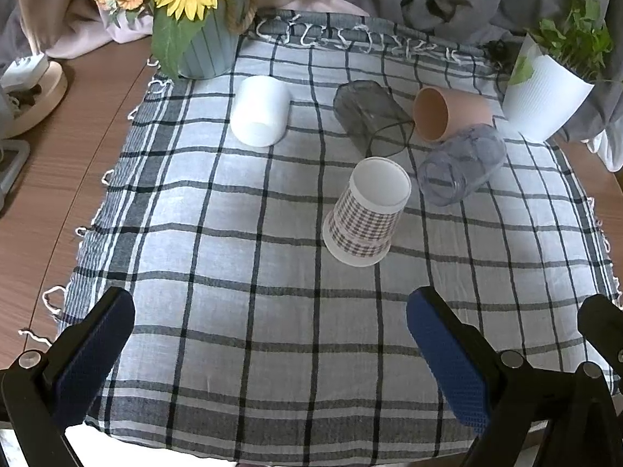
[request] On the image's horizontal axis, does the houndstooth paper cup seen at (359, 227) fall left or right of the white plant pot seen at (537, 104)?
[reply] left
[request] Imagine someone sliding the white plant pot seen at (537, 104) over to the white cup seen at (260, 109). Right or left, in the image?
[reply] left
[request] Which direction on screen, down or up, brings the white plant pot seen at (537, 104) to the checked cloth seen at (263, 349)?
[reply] down
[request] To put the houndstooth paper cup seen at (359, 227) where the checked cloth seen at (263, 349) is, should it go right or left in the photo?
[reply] left
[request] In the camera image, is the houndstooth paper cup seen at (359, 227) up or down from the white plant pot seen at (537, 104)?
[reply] down
